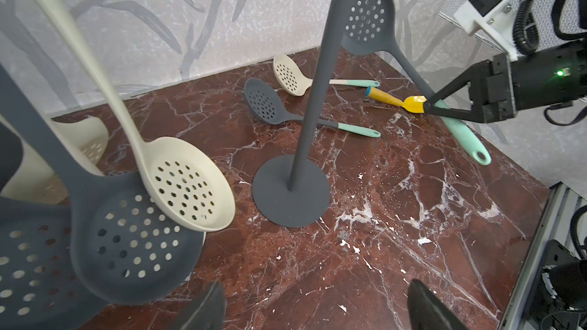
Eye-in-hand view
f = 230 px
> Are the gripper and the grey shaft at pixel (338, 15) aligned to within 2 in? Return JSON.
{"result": false}
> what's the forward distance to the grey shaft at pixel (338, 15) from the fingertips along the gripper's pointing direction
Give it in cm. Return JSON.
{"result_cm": 17.6}
